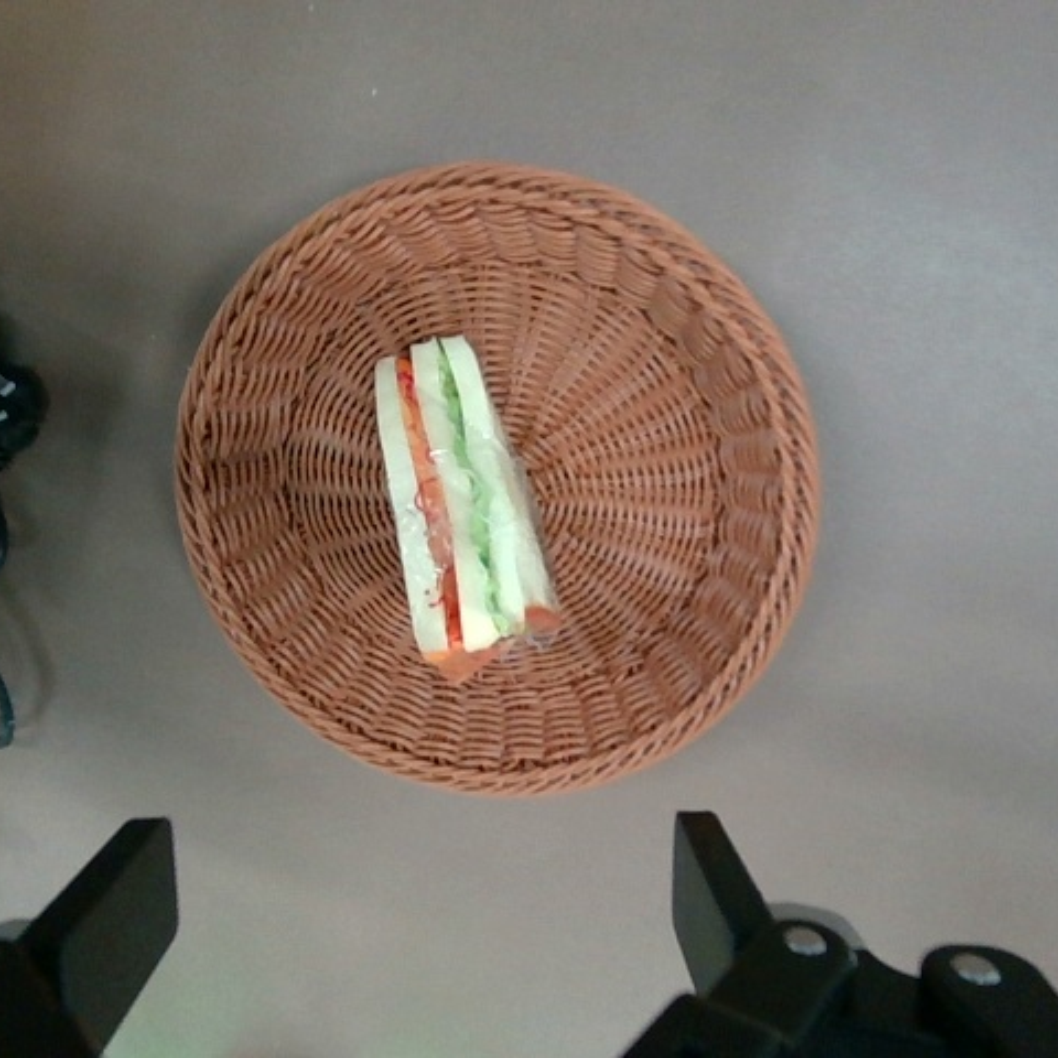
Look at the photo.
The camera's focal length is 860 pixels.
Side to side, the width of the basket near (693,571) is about 29.4 cm.
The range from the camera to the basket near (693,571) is 43.5 cm.
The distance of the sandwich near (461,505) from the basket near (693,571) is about 14.1 cm.
